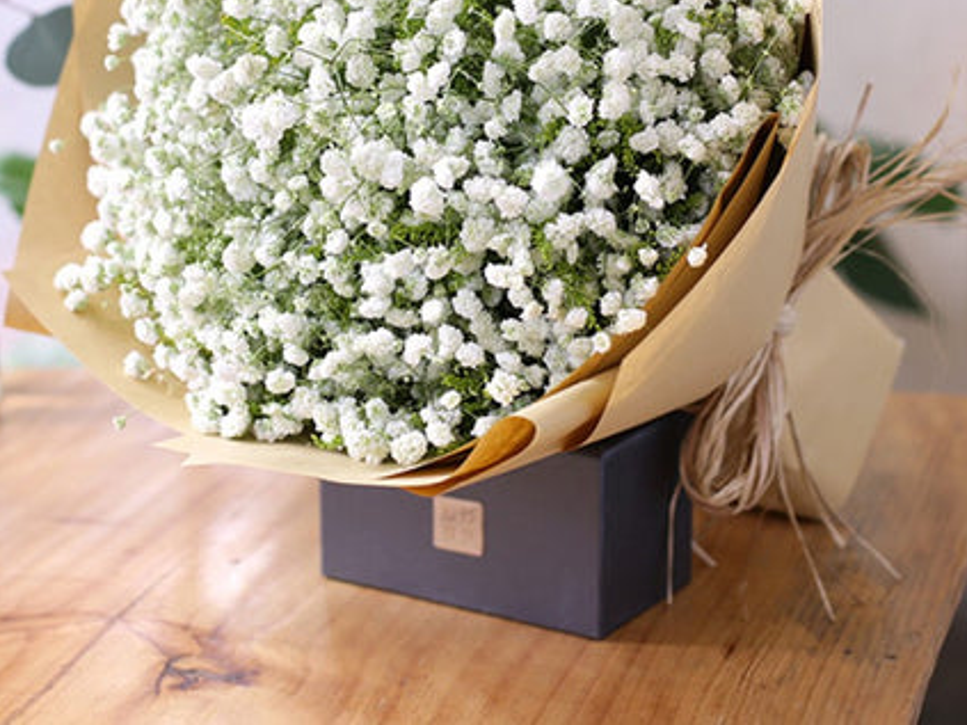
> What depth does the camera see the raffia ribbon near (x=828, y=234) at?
123.0 cm or so.
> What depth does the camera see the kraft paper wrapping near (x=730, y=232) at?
111.9 cm or so.
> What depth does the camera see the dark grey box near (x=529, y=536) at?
121.0 cm or so.
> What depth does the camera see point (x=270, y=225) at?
119.5 cm or so.
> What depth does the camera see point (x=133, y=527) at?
136.4 cm or so.
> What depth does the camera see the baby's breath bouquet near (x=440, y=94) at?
116.2 cm or so.
